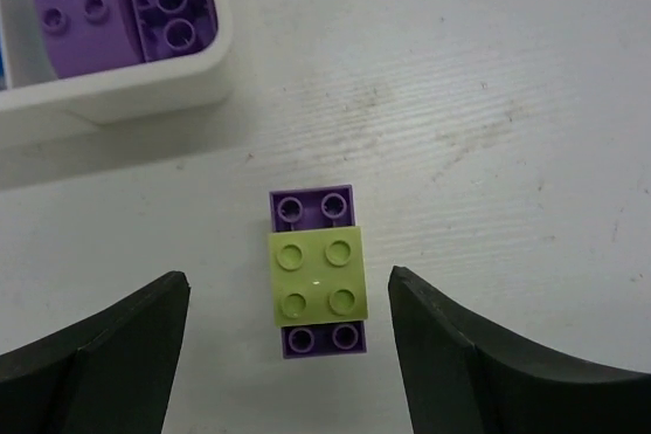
Prompt: Express, in the camera's frame, the shift needed to bring the lime brick seen at x=316, y=263 to the location of the purple brick seen at x=344, y=338: left/right, up/down, forward/back. Give it in centimetres. Count right and up and forward as positive.
Response: 1.1, -2.9, 1.8

Prompt: Is the lime brick seen at x=316, y=263 more than 1 centimetre wide? (yes/no)
Response: yes

